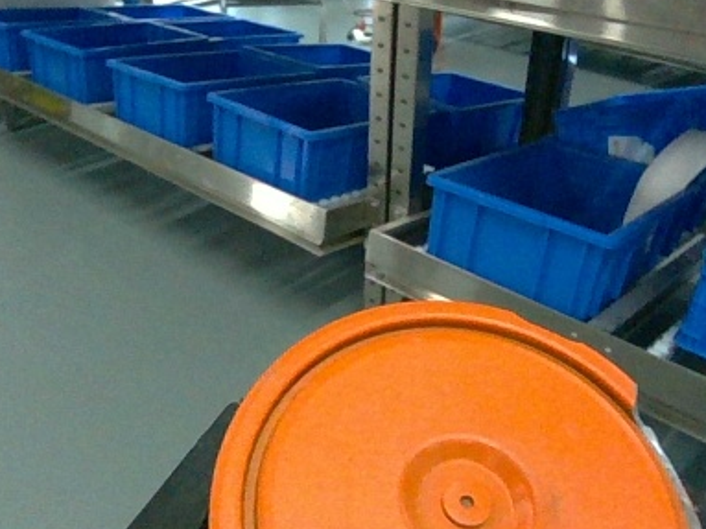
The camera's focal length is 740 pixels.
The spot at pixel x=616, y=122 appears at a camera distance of 1.7m.
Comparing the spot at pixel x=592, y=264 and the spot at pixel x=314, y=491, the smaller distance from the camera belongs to the spot at pixel x=314, y=491.
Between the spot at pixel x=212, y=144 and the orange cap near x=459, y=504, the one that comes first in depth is the orange cap near x=459, y=504.
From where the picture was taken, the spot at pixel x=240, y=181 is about 1.7m away.
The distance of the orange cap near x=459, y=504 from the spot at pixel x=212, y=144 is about 1.8m.
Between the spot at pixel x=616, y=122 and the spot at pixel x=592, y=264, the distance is 0.6m.
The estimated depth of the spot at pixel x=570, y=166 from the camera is 1.7m.
